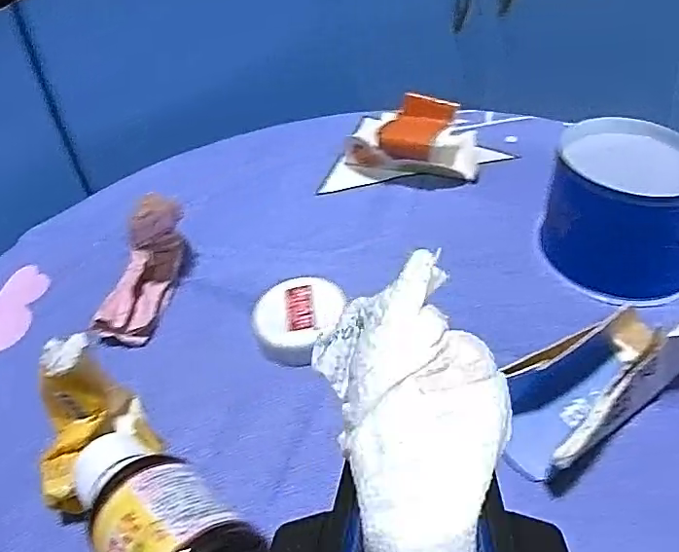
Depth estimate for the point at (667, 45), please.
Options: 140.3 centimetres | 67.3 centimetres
67.3 centimetres

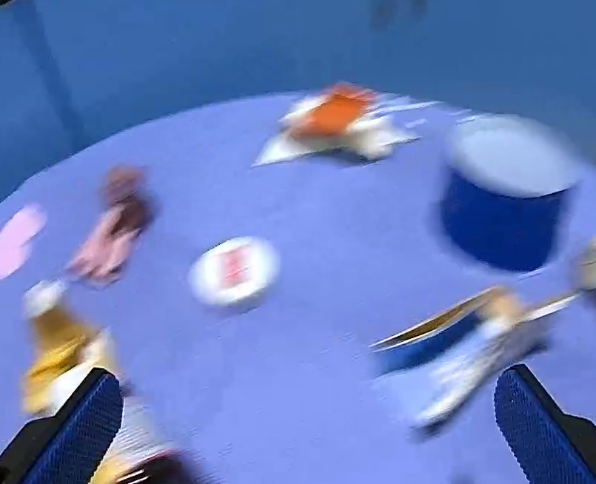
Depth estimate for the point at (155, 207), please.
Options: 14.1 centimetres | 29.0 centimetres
29.0 centimetres

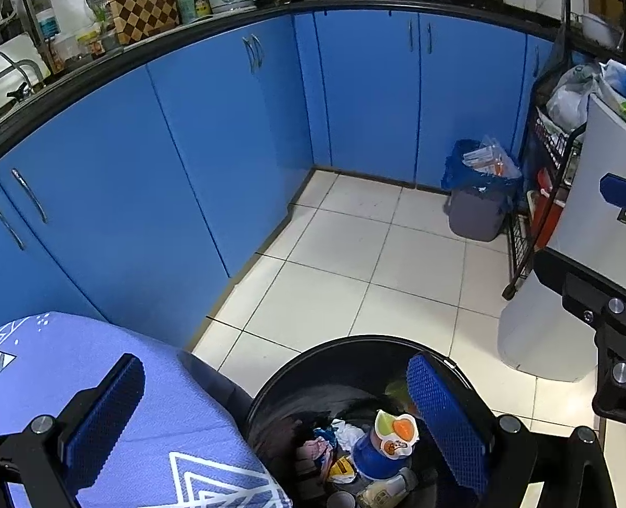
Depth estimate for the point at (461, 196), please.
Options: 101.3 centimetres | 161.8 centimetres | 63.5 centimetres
101.3 centimetres

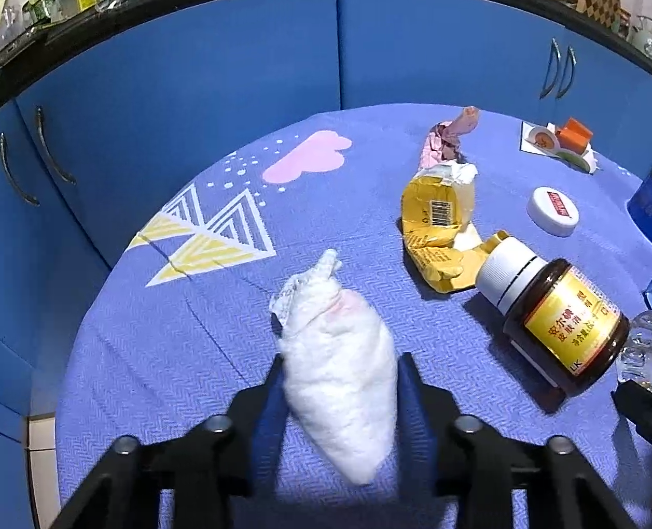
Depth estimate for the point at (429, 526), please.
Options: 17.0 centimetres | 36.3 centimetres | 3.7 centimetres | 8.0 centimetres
8.0 centimetres

